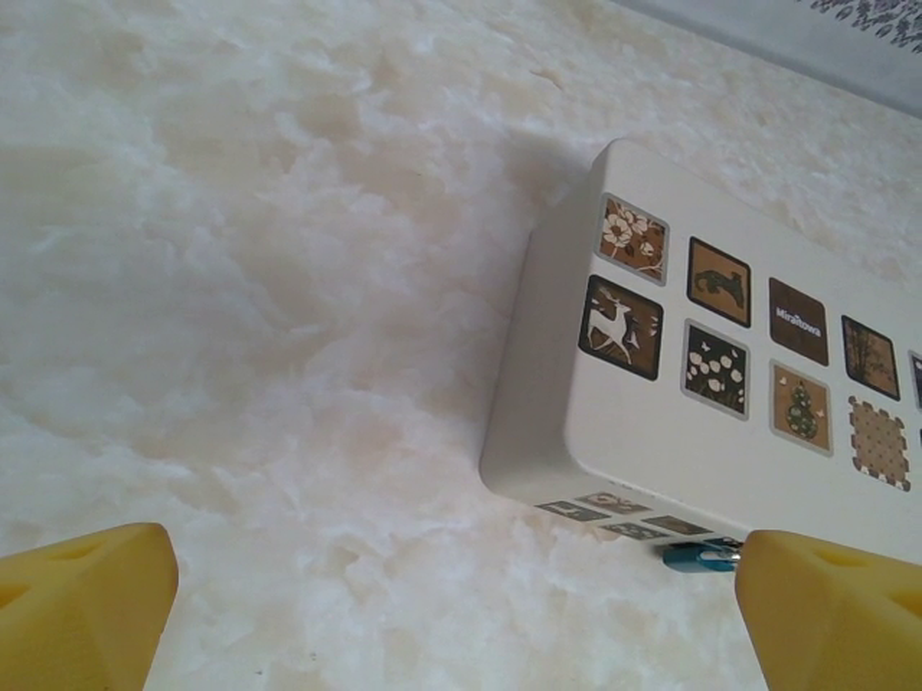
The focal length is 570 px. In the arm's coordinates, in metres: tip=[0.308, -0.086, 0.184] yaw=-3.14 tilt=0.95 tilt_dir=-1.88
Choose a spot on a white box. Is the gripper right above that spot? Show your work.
White box: pixel (657, 281)
Where the gripper would land: (294, 585)
Offset right in the image ≈ 0.133 m
Offset up in the image ≈ 0.129 m
Image right, in the arm's axes = (cos(yaw), sin(yaw)) = (cos(-3.14), sin(-3.14)) = (-1.000, -0.002)
Image up, in the arm's axes = (-sin(yaw), cos(yaw)) = (0.002, -1.000)
Move = offset right * image right + offset up * image up = 0.133 * (-1.000, -0.002) + 0.129 * (0.002, -1.000) = (-0.133, -0.129) m
Target = tip + move = (0.308, -0.086) + (-0.133, -0.129) = (0.175, -0.215) m
Distance to move = sqrt((-0.133)^2 + (-0.129)^2) = 0.185 m
Lined up (within 0.02 m)? 0.185 >= 0.02, so no
